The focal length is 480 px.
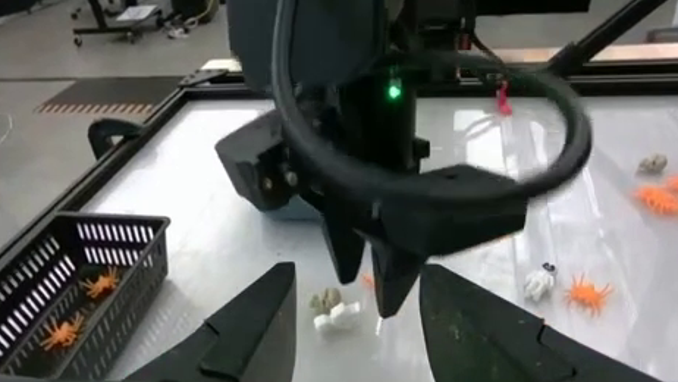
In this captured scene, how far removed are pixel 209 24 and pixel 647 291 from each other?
14.044 feet

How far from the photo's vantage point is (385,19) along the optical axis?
0.173m

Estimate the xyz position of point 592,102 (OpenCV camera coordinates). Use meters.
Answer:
(0.302, -0.106, 0.583)

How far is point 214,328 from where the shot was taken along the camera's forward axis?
0.235ft

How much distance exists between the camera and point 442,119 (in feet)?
1.912

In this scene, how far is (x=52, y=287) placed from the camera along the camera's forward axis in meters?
0.378

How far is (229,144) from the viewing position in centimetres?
24.2

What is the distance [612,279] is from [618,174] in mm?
149

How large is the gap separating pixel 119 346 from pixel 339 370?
0.520 ft

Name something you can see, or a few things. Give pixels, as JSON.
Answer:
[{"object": "black mesh basket", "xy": [41, 300]}]

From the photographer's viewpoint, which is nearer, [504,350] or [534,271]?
[504,350]

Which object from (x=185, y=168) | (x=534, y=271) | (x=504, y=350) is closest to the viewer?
(x=504, y=350)

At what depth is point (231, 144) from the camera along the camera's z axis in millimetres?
241

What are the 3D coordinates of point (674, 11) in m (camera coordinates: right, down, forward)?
(1.999, -1.073, 2.933)

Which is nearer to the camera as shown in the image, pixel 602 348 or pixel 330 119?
pixel 330 119

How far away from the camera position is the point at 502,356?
0.226 ft

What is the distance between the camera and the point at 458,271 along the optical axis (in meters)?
0.376

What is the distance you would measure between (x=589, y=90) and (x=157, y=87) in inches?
116.01
